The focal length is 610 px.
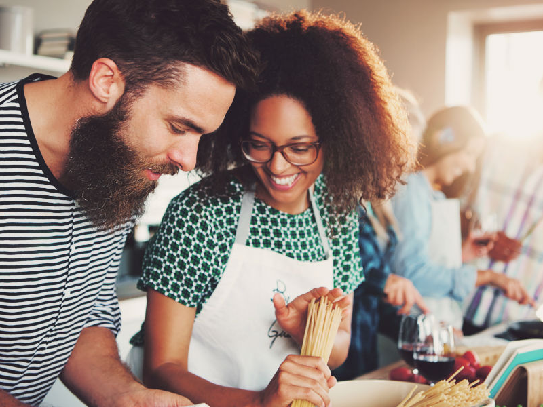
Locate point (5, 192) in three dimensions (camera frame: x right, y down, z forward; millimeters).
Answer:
(-466, -20, 1058)

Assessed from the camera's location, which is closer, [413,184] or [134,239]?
[413,184]

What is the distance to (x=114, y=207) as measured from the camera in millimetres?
1169

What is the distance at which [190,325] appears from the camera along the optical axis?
1.31 metres

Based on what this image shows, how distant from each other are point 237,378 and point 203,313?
17 cm

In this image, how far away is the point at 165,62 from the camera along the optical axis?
106cm

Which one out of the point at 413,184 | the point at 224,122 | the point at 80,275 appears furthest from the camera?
the point at 413,184

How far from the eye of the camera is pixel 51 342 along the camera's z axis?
4.02ft

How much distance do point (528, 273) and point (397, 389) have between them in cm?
232

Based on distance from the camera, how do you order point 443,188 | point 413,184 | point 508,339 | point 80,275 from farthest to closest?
point 443,188 → point 413,184 → point 508,339 → point 80,275

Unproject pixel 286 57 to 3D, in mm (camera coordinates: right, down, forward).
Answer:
(34, -340, 1409)

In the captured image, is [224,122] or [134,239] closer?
[224,122]

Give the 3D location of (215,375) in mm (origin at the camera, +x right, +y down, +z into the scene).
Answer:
(-130, 398, 1403)

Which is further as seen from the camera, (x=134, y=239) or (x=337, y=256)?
(x=134, y=239)

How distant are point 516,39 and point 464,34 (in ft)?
1.20

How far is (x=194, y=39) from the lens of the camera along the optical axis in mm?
1067

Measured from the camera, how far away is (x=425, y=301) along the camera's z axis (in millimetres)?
2428

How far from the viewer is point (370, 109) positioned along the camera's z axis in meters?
1.48

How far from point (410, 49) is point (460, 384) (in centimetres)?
345

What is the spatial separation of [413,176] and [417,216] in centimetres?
16

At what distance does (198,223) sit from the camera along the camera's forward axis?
1.36 meters

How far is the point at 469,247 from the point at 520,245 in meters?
0.44

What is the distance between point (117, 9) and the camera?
1.07 m
